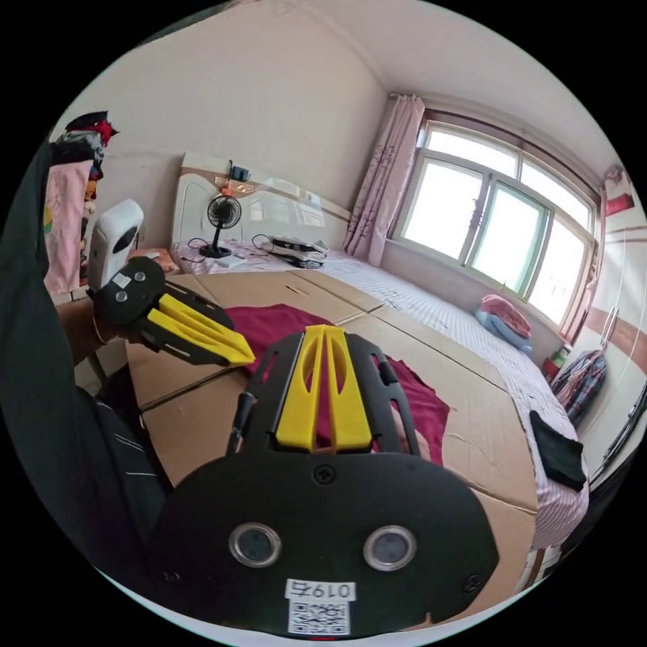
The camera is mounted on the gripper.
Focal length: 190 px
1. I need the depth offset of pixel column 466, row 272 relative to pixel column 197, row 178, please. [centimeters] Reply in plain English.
Just about 145 centimeters.
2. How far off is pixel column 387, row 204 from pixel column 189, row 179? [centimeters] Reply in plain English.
Best guess: 316 centimeters.
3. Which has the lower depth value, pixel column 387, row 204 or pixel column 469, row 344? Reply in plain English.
Pixel column 469, row 344, I think.
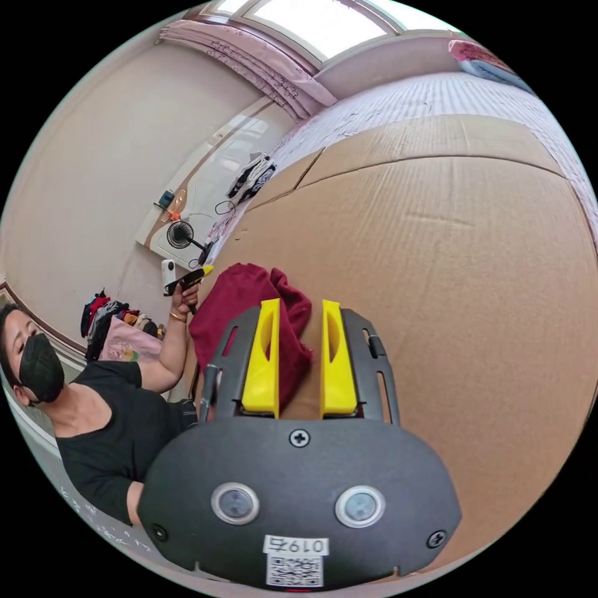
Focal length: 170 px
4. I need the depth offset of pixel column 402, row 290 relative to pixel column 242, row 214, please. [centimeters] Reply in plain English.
Just about -110 centimeters.
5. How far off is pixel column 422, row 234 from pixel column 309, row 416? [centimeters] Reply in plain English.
Best guess: 34 centimeters.
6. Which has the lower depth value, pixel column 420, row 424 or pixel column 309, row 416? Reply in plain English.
Pixel column 420, row 424, I think.
